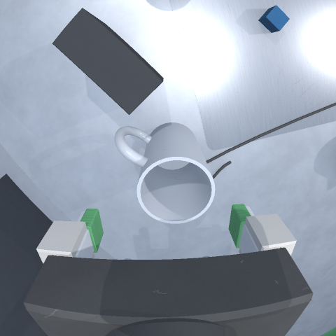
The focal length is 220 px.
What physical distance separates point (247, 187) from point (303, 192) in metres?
0.11

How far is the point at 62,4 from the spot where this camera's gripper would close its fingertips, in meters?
0.28

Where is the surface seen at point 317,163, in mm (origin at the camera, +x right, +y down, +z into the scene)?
(238, -7, 303)

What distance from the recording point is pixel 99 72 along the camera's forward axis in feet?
0.56

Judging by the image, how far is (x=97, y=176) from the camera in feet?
1.01

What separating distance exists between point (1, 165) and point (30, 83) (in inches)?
56.11

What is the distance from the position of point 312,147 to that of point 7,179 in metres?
1.67

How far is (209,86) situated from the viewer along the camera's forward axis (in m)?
0.26

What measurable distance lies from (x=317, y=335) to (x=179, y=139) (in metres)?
1.20

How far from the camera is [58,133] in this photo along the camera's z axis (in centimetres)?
27.9

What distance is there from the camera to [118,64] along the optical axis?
0.17 meters

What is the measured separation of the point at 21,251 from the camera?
109.9 cm

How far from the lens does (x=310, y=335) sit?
672mm

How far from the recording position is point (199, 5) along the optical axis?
21.3 cm

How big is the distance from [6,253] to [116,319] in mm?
1377

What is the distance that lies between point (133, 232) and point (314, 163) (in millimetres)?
310

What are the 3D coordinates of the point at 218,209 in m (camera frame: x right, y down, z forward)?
(0.078, 0.064, 0.334)

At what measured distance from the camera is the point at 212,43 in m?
0.23

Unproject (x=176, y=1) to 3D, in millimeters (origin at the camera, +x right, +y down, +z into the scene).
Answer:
(10, -194, 211)
